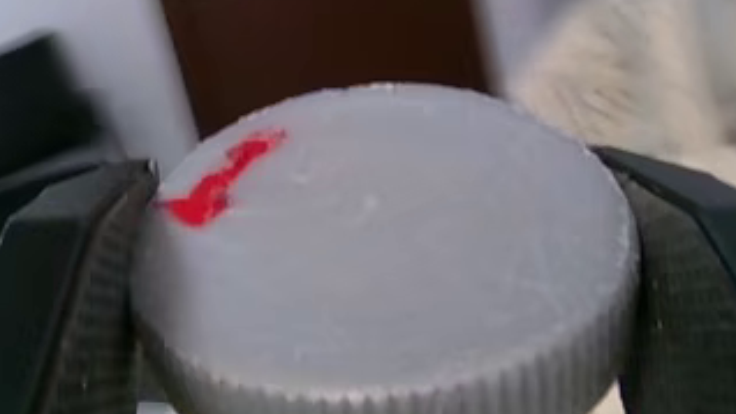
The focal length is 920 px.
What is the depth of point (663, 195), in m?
0.084
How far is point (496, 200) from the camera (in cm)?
9.3
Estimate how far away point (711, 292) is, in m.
0.073
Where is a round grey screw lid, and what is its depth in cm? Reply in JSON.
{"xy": [383, 276], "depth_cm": 8.5}
